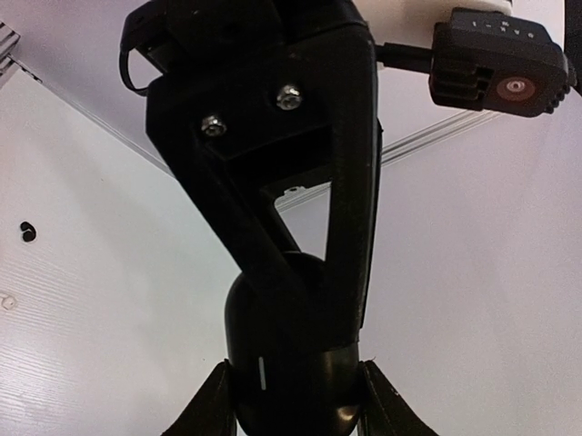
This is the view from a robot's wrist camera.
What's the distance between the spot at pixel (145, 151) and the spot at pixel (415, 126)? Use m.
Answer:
The segment joining the spot at pixel (145, 151) and the spot at pixel (415, 126) has a length of 0.607 m.
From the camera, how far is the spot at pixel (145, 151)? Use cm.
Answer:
From where the picture was taken, the spot at pixel (145, 151) is about 60.9 cm away.
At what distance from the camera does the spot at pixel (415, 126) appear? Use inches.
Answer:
In camera coordinates, the spot at pixel (415, 126) has a depth of 26.1 in.
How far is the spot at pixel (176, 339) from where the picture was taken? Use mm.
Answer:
The spot at pixel (176, 339) has a depth from the camera of 465 mm.
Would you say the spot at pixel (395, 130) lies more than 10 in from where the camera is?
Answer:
yes
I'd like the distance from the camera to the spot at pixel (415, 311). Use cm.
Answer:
In this image, the depth of the spot at pixel (415, 311) is roughly 54.4 cm.
